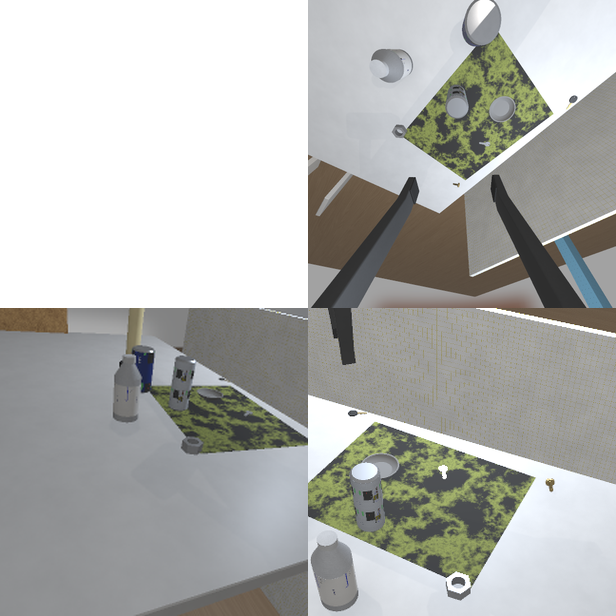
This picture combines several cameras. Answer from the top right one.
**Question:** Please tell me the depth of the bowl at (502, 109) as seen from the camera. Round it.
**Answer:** 0.48 meters.

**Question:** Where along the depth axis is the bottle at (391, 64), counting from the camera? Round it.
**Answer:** 0.30 meters.

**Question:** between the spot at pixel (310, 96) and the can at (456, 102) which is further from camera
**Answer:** The spot at pixel (310, 96).

